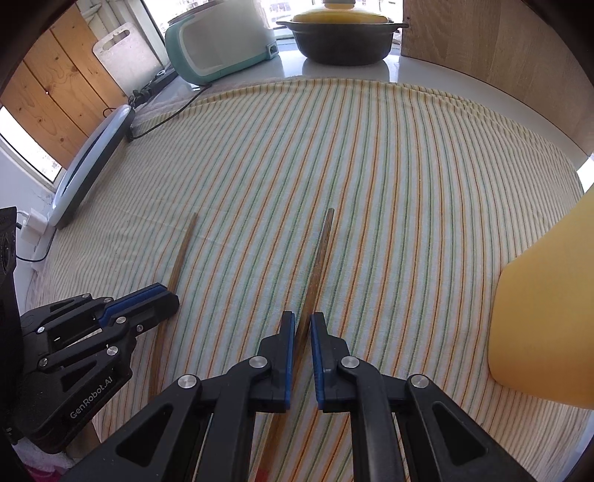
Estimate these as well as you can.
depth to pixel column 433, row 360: 4.4in.
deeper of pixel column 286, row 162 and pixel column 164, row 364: Pixel column 286, row 162.
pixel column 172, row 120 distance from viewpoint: 9.5in.
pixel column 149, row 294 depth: 5.3in.
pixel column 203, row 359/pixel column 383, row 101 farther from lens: Pixel column 383, row 101.
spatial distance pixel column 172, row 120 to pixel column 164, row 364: 12.0in.
